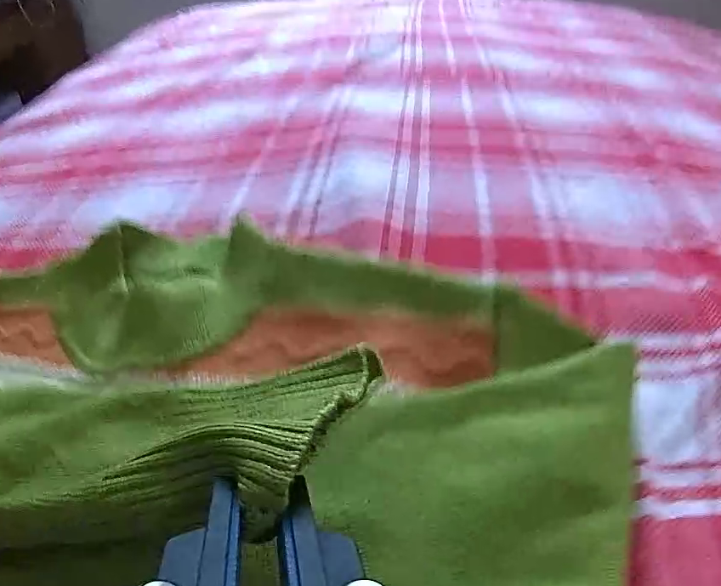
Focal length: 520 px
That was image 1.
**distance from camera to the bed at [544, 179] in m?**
approx. 0.327 m

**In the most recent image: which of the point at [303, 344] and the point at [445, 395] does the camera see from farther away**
the point at [303, 344]

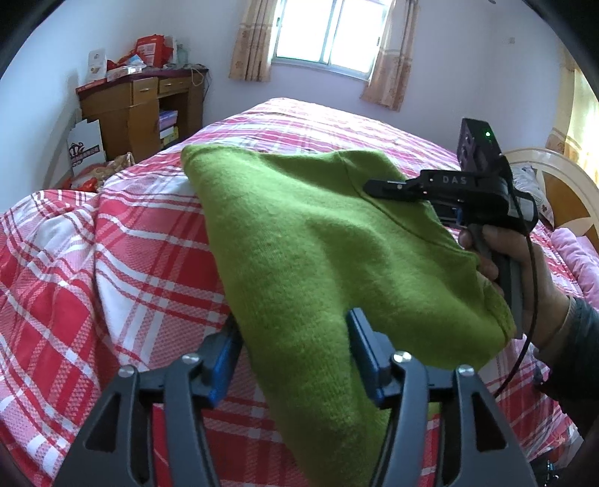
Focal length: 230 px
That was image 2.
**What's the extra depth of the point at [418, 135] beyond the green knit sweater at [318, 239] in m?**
approx. 1.665 m

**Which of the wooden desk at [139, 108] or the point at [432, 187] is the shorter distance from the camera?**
the point at [432, 187]

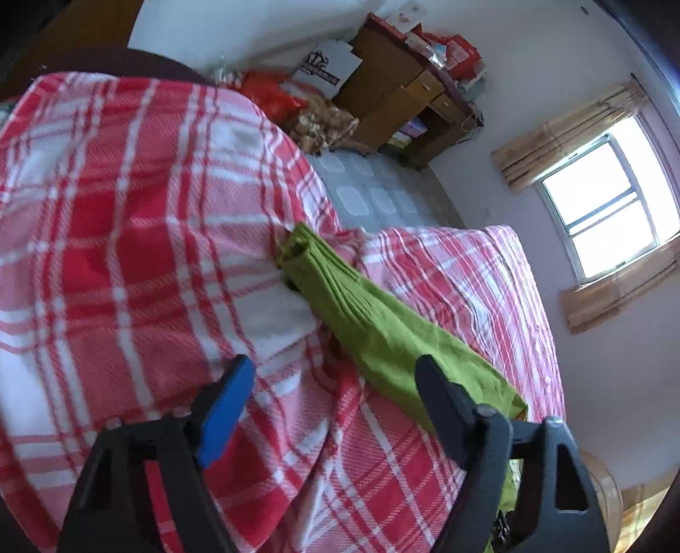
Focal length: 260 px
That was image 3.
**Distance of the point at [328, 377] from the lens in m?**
approx. 0.128 m

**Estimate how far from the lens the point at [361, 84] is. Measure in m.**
approx. 1.074 m

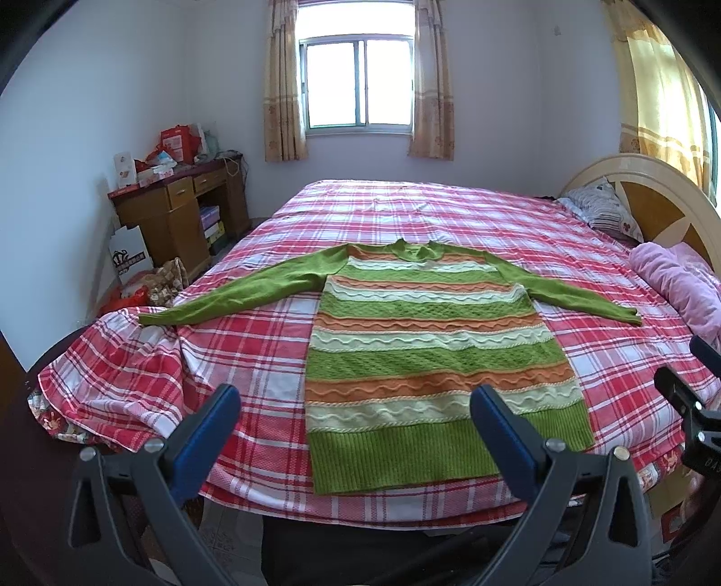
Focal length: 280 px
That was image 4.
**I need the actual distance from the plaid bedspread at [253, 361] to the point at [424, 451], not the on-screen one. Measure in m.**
approx. 0.260 m

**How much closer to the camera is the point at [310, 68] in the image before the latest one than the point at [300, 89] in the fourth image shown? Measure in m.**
0.635 m

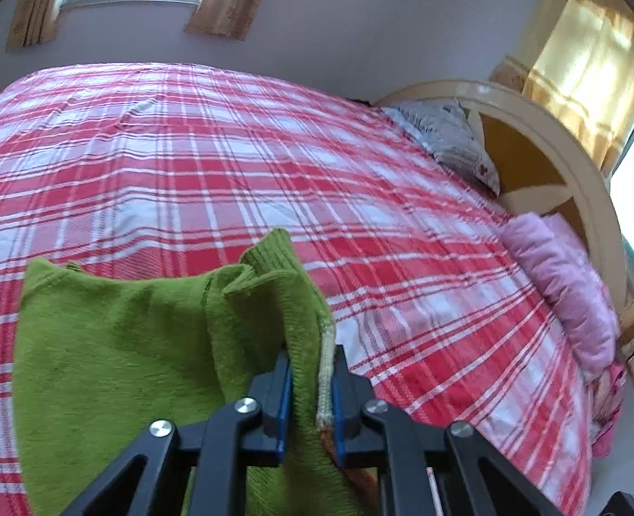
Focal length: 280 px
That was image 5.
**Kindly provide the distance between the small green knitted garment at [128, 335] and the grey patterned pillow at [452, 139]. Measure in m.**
approx. 1.152 m

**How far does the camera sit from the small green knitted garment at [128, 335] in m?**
approx. 0.142 m

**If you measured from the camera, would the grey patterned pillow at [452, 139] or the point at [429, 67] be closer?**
the grey patterned pillow at [452, 139]

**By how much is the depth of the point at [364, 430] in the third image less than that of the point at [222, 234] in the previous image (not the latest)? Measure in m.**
1.932 m

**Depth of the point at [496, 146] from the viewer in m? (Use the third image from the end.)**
approx. 1.524 m

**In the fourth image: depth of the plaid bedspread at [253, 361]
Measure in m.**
approx. 0.374 m

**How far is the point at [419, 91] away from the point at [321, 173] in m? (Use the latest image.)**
approx. 1.328 m

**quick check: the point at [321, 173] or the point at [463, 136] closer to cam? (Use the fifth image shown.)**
the point at [321, 173]

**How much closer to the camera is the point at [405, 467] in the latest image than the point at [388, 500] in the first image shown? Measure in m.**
0.106 m

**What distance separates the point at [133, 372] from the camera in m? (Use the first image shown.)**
approx. 0.208 m

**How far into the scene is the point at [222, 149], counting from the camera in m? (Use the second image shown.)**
approx. 0.177 m

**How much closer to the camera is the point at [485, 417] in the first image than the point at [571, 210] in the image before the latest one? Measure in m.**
0.955 m

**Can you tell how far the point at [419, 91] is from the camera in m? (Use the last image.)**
approx. 1.307 m

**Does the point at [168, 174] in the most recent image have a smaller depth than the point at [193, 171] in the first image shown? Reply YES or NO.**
YES

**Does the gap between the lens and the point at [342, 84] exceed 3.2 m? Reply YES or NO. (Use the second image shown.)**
NO

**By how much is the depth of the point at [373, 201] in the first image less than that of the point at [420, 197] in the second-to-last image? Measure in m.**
0.825 m

